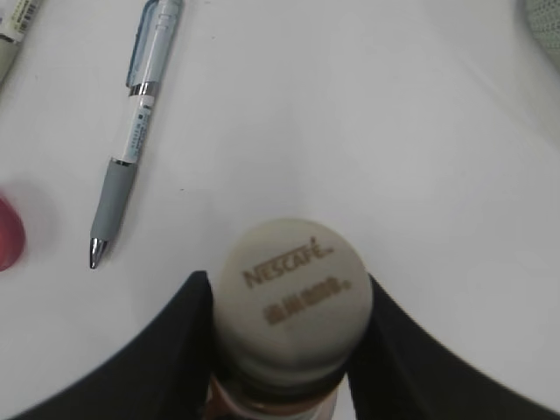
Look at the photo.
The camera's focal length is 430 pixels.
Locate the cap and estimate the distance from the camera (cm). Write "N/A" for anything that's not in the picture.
(293, 293), 8 cm
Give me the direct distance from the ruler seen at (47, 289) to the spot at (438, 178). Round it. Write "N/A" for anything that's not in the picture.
N/A
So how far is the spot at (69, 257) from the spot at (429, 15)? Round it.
~22 cm.
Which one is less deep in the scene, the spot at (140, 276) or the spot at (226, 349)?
The spot at (226, 349).
